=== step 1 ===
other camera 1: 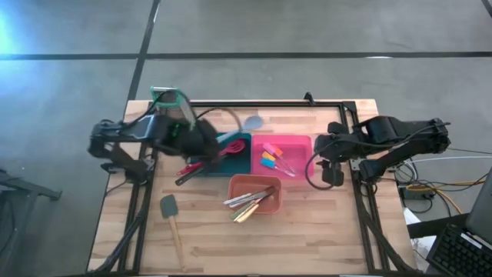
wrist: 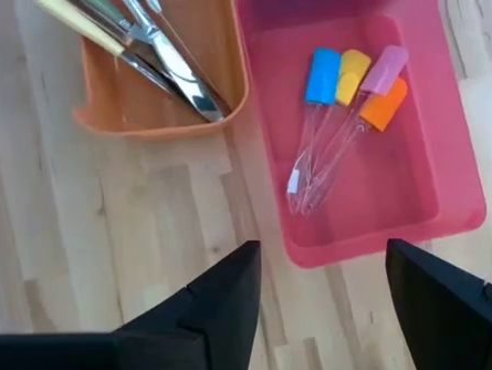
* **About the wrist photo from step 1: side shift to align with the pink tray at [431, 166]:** 0.13 m right
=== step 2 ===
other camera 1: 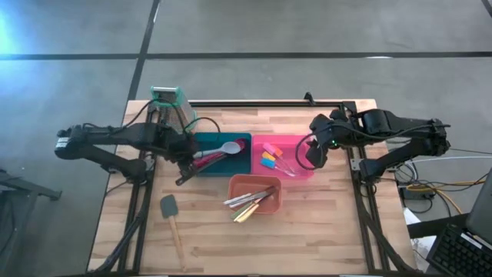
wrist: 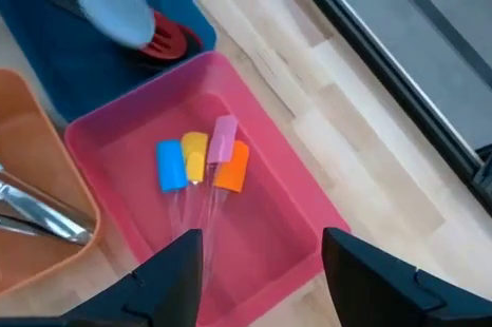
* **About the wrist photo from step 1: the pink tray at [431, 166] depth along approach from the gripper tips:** 0.28 m
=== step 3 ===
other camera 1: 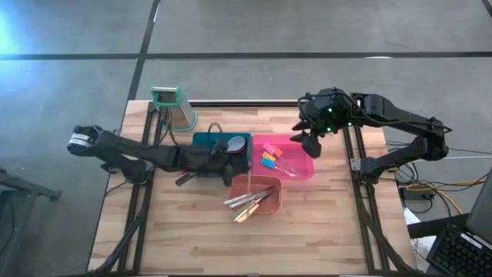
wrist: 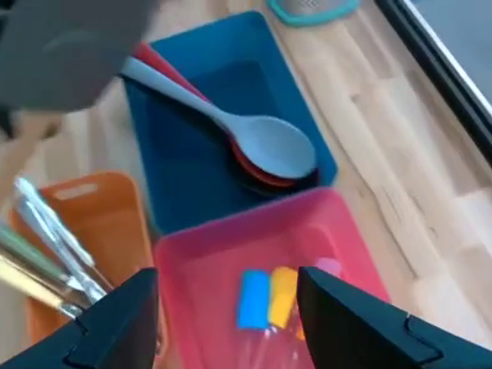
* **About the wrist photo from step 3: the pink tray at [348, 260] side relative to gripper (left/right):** Right
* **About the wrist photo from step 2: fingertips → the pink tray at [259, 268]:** 0.28 m
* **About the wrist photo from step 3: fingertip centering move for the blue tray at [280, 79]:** 0.09 m right / 0.04 m up
